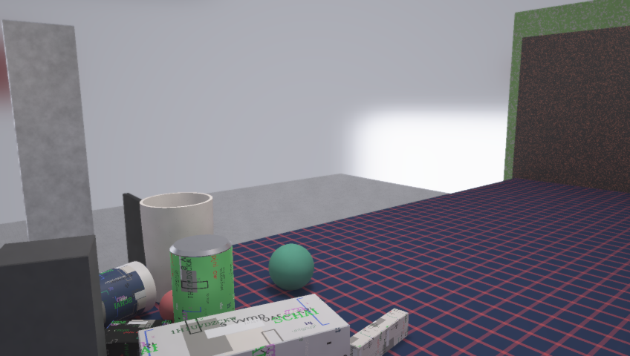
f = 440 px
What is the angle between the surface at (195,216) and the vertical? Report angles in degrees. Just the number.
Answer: 0
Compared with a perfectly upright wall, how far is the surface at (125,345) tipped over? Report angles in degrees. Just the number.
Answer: 2
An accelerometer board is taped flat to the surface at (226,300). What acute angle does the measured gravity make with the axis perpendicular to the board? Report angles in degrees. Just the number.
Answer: 90
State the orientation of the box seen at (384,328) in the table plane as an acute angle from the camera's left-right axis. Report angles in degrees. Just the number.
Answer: 49
